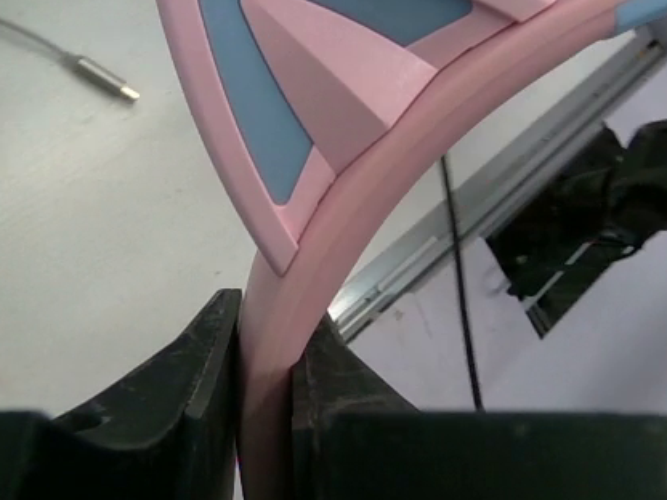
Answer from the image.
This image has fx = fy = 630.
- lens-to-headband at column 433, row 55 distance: 8.4 centimeters
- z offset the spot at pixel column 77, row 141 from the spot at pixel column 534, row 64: 33.5 centimeters
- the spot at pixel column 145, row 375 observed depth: 9.3 centimeters
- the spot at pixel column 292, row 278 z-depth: 9.5 centimeters
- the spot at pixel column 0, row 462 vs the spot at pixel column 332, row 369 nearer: the spot at pixel column 0, row 462
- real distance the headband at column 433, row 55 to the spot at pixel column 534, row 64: 1.3 centimeters
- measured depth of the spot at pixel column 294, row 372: 9.8 centimeters
